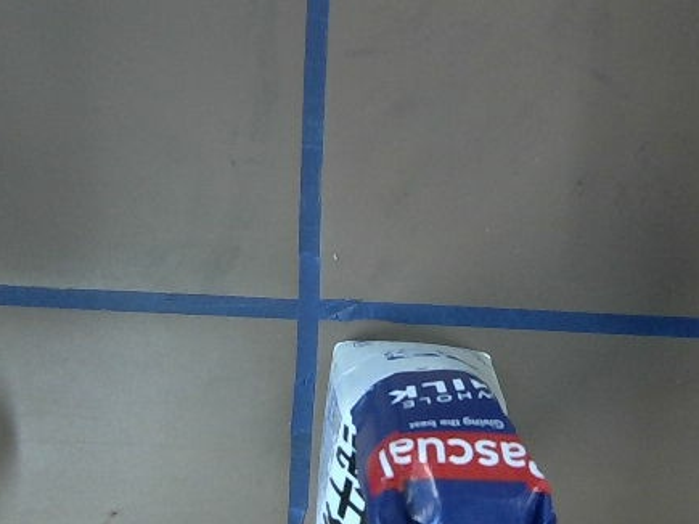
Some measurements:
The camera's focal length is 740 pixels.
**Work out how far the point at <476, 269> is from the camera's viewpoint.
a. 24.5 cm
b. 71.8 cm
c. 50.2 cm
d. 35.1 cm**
d.

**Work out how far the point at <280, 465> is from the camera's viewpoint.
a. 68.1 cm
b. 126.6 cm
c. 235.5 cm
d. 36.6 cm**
d.

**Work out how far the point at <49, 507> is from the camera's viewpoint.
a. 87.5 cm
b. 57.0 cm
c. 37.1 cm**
c.

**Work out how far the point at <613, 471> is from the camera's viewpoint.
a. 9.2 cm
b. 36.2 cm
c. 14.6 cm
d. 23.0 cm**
b.

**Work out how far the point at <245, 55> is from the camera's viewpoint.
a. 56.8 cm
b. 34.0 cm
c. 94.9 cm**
b.

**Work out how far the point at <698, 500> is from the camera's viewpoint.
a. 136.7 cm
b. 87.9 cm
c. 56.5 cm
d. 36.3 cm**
d.

